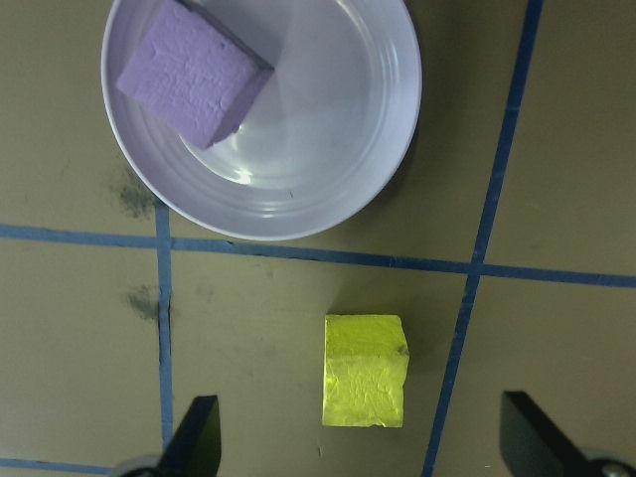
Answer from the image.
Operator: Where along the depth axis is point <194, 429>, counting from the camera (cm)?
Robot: 12.2
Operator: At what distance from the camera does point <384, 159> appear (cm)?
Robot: 30.9
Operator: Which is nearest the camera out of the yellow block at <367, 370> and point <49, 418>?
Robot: yellow block at <367, 370>
